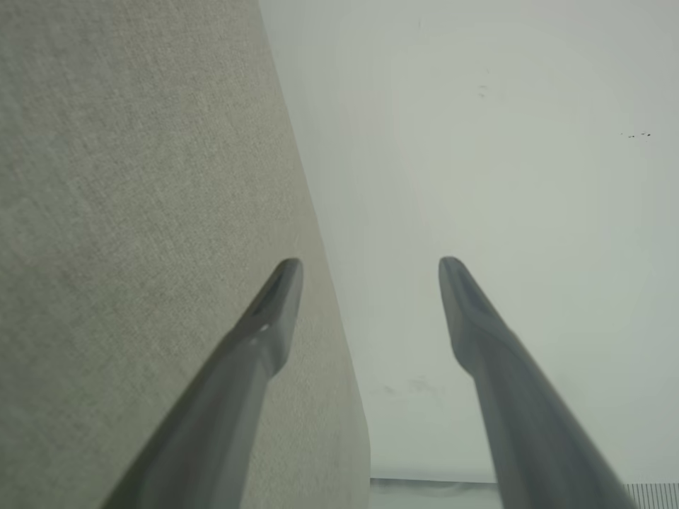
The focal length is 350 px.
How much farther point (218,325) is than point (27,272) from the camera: nine centimetres.
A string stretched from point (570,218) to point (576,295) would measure nineteen centimetres.
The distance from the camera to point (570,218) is fifty-nine centimetres.
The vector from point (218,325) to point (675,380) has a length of one hundred eight centimetres.
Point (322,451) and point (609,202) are sixty-two centimetres apart.
